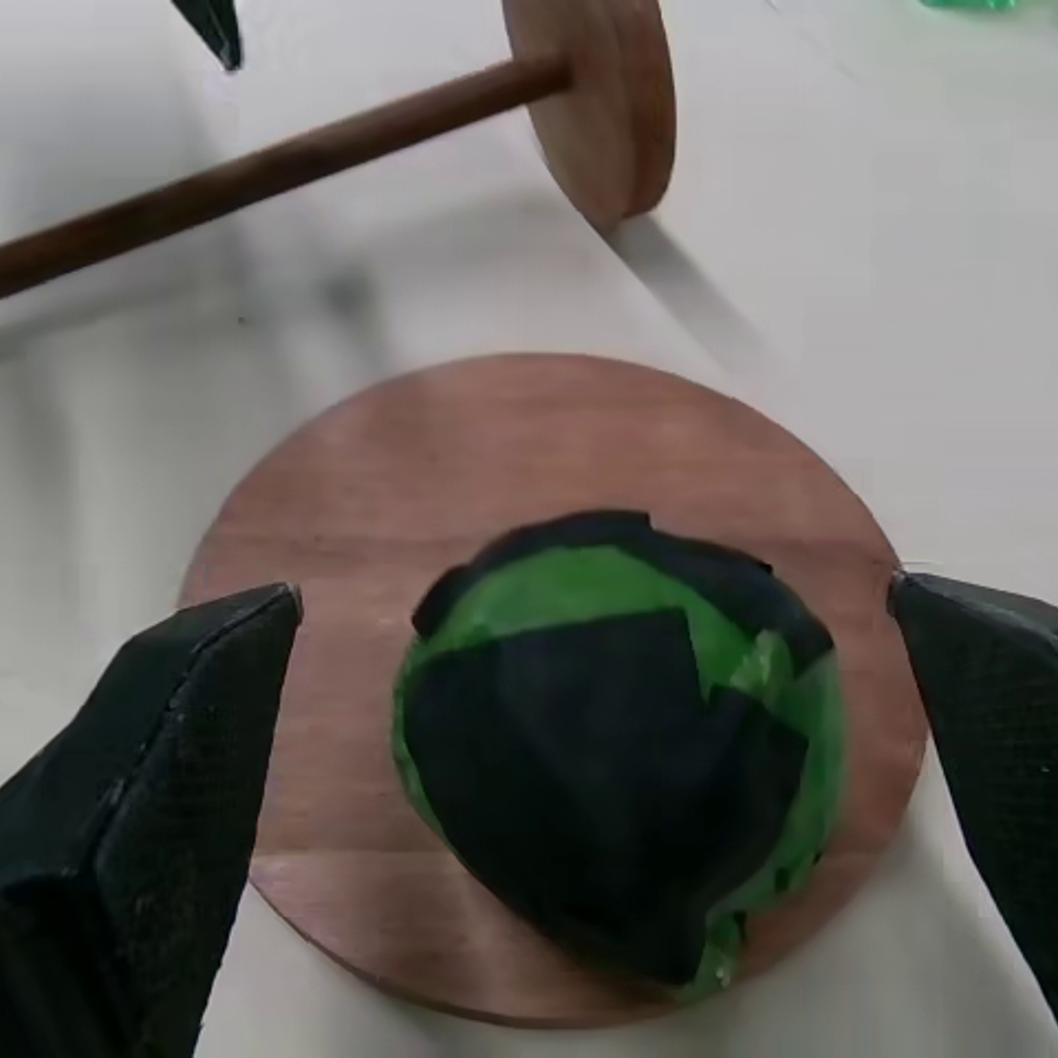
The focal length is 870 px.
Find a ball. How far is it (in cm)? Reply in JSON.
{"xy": [620, 739], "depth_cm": 9.4}
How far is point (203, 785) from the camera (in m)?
0.073
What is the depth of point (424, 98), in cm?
22.7
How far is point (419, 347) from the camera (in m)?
0.227
